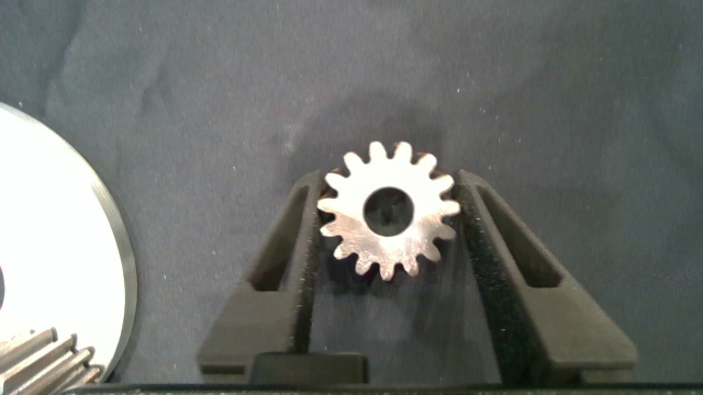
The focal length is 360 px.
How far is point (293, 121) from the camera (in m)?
0.127
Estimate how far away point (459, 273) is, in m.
0.132
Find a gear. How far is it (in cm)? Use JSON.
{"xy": [389, 173], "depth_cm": 10.9}
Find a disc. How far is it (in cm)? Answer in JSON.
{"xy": [67, 256], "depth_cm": 12.9}
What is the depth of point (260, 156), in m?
0.129
